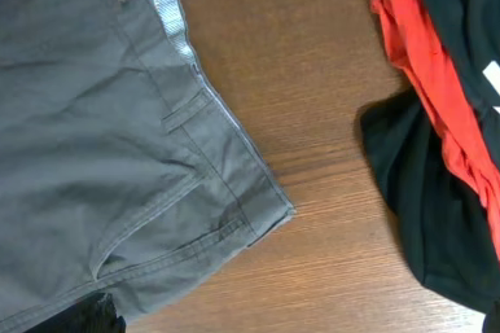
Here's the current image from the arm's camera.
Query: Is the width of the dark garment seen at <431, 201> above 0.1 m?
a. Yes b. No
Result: b.
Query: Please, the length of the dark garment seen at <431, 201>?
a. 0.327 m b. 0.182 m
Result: b.
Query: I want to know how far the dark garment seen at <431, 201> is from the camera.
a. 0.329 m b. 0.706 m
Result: a.
